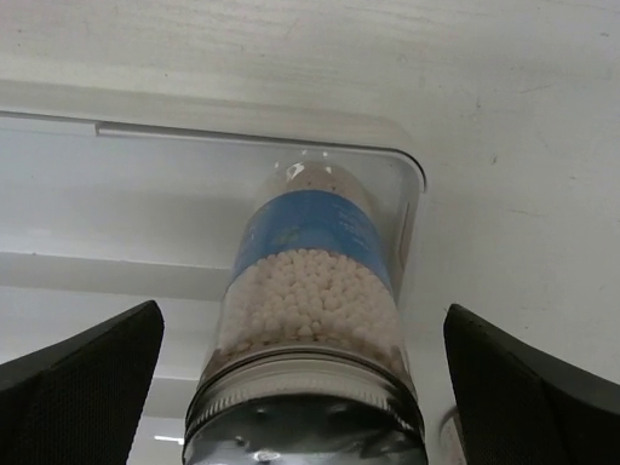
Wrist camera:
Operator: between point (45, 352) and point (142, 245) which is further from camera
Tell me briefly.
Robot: The farther one is point (142, 245).
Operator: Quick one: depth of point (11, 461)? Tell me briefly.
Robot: It's roughly 78 millimetres from the lens.
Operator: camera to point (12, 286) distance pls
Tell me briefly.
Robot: Depth: 259 millimetres.
